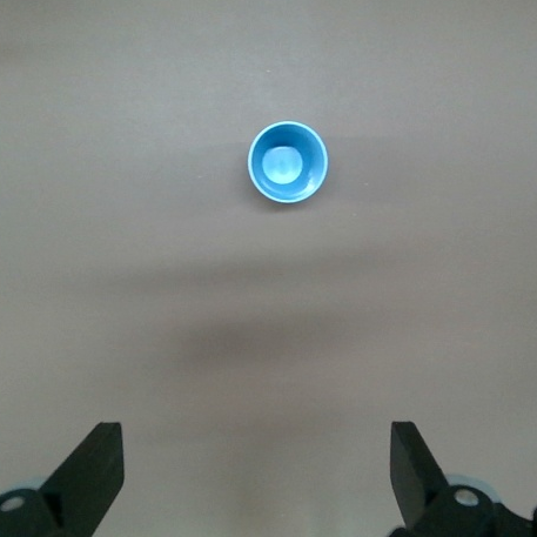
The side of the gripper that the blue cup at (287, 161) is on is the right.
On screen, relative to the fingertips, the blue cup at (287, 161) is higher.
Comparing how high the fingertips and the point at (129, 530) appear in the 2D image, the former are higher.
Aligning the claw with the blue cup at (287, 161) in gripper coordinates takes 1 cm right and 15 cm up.
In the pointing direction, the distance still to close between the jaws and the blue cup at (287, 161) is 40 cm.
